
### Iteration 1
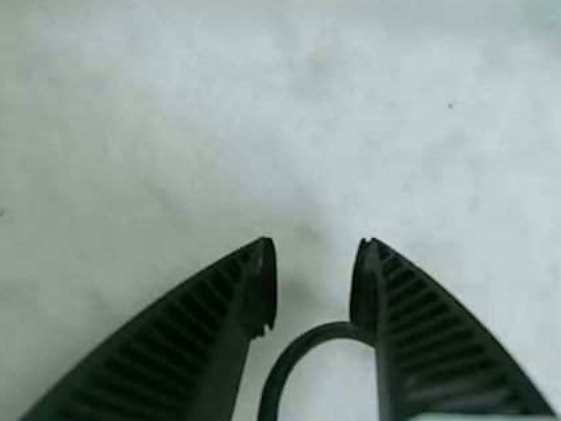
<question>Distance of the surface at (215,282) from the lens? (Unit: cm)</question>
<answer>12.2</answer>
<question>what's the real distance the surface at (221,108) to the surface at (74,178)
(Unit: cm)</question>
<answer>4.4</answer>

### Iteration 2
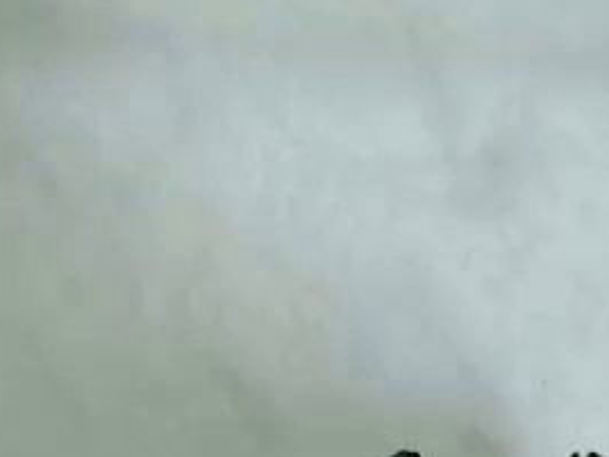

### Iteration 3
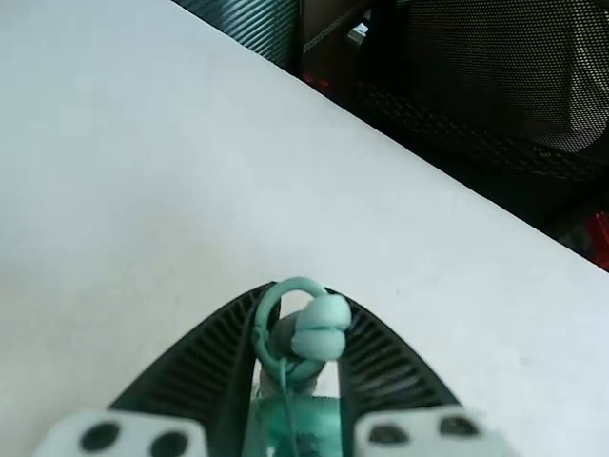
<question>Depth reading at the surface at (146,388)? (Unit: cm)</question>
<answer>8.7</answer>
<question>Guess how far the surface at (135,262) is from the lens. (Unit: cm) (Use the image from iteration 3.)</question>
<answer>35.9</answer>
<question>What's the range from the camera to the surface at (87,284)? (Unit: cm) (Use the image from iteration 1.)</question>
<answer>16.2</answer>
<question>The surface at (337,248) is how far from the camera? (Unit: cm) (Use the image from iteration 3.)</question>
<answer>39.5</answer>
